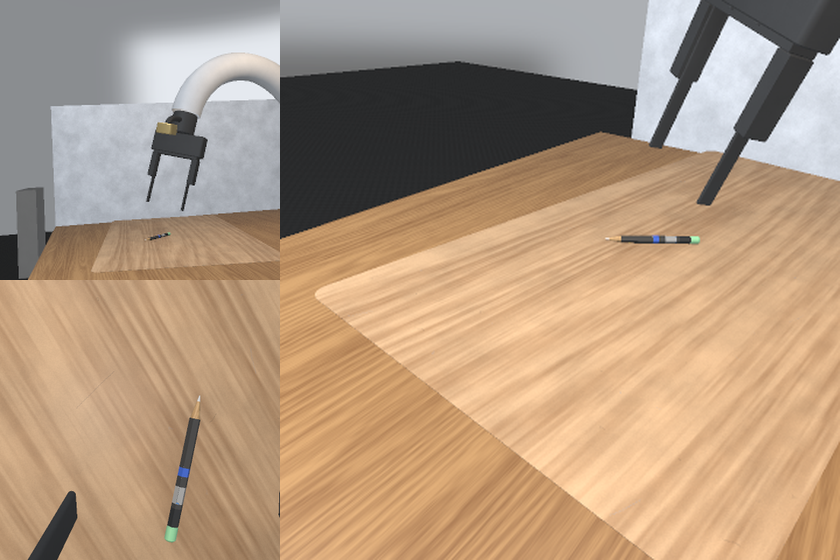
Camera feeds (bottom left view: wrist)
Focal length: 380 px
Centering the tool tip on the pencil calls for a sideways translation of 4 mm to the right.
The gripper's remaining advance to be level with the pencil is 69 mm.
